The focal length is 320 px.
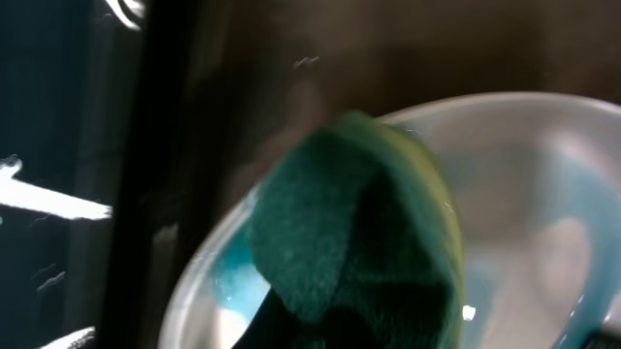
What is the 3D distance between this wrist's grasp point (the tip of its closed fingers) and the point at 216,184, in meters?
0.042

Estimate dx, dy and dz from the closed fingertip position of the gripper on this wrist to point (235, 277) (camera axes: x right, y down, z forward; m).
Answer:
(-0.024, -0.001, 0.007)

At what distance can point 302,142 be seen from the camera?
0.093m

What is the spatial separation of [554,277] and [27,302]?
19.2cm

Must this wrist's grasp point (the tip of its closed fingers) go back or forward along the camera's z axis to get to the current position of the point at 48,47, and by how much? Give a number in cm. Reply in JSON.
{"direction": "back", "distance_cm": 1.7}

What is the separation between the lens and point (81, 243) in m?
0.100

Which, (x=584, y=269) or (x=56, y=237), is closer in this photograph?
(x=56, y=237)

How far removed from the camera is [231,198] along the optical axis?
9.9 centimetres

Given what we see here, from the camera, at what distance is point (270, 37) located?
83mm

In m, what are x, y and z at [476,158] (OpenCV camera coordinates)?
(0.052, -0.005, 0.099)

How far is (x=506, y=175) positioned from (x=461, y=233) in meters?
0.024

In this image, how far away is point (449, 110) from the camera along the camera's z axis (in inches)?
3.67

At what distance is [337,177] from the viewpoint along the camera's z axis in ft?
0.273

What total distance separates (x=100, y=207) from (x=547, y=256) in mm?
157

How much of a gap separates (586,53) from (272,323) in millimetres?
118

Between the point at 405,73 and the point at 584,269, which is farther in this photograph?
the point at 584,269

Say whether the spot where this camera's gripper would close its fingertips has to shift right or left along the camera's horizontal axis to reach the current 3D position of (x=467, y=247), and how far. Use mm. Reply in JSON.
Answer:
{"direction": "right", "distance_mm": 56}

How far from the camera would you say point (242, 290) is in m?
0.104

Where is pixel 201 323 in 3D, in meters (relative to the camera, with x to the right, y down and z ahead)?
(-0.039, 0.052, 0.110)

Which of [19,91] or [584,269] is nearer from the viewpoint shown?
[19,91]

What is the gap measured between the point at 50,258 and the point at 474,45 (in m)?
0.147

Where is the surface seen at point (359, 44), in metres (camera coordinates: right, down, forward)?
(0.013, -0.036, 0.087)

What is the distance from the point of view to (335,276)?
2.98 inches

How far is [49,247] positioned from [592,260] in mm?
191

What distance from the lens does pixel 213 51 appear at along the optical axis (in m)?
0.083
